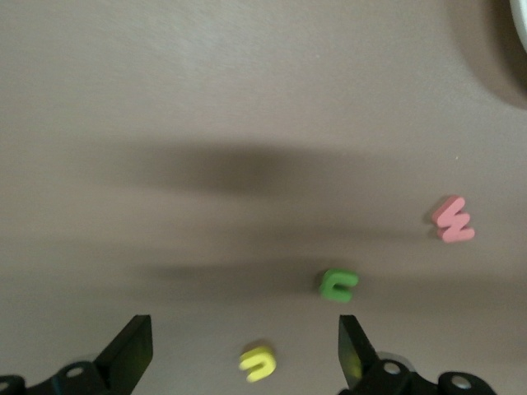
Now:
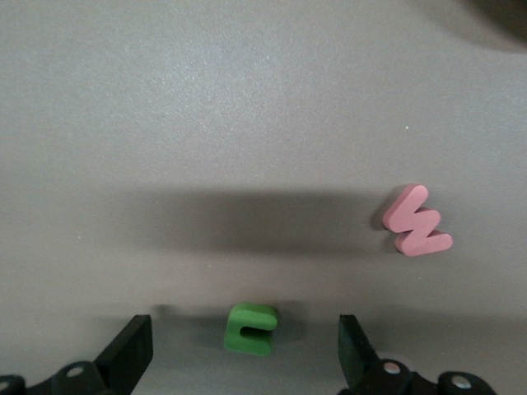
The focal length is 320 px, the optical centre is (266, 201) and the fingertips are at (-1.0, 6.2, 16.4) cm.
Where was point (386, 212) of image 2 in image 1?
[435, 212]
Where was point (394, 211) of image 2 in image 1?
[441, 213]
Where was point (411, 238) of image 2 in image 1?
[449, 231]
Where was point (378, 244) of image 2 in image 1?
[425, 233]
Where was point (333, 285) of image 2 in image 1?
[393, 258]
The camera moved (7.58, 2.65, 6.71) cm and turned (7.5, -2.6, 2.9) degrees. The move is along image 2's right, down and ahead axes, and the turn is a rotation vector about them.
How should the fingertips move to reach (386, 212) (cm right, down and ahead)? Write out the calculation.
Same point in image 1: (435, 212)
Lens distortion: small
With the camera's turn undone = (435, 212) rotated by (-7.5, 2.6, -2.9) degrees = (458, 246)
Disparity in x = 458 − 386 = 72 px
Pixels from centre = 458 − 266 = 192 px
Depth = (focal length × move right − pixels from centre × move ahead) ÷ disparity = (320 × 7.58 − 192 × 6.71) ÷ 72 = (2425.6 − 1288.32) ÷ 72 = 1137.28 ÷ 72 = 15.8 cm
Right of the camera = (x − centre x) × depth ÷ focal length = (386 − 266) × 15.8 ÷ 320 = 5.9 cm
Down from the camera = (y − centre y) × depth ÷ focal length = (212 − 201) × 15.8 ÷ 320 = 0.5 cm
Offset = (right, down, depth) − fingertips = (5.9, 0.5, 15.8) − (-1.0, 6.2, 16.4) = (6.9, -5.7, -0.6) cm
Between the fingers? no
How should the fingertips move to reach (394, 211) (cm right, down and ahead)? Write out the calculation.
Same point in image 1: (441, 213)
Lens distortion: small
With the camera's turn undone = (441, 213) rotated by (-7.5, 2.6, -2.9) degrees = (464, 247)
Disparity in x = 464 − 394 = 70 px
Pixels from centre = 464 − 266 = 198 px
Depth = (focal length × move right − pixels from centre × move ahead) ÷ disparity = (320 × 7.58 − 198 × 6.71) ÷ 70 = (2425.6 − 1328.58) ÷ 70 = 1097.02 ÷ 70 = 15.7 cm
Right of the camera = (x − centre x) × depth ÷ focal length = (394 − 266) × 15.7 ÷ 320 = 6.3 cm
Down from the camera = (y − centre y) × depth ÷ focal length = (211 − 201) × 15.7 ÷ 320 = 0.5 cm
Offset = (right, down, depth) − fingertips = (6.3, 0.5, 15.7) − (-1.0, 6.2, 16.4) = (7.3, -5.7, -0.7) cm
Between the fingers? no
